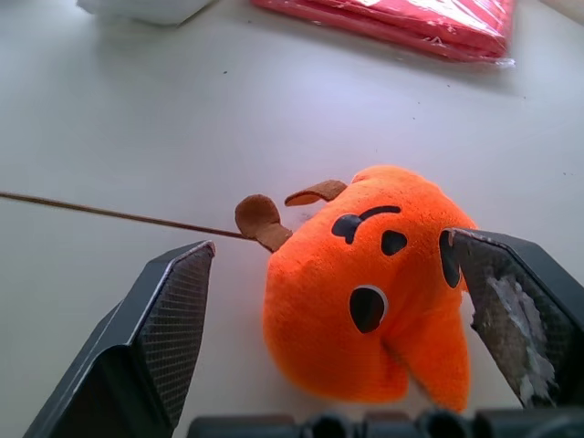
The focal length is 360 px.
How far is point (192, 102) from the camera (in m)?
0.21
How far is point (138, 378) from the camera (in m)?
0.06
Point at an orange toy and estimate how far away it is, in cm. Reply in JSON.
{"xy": [374, 282], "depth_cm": 11.2}
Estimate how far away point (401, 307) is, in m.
0.12
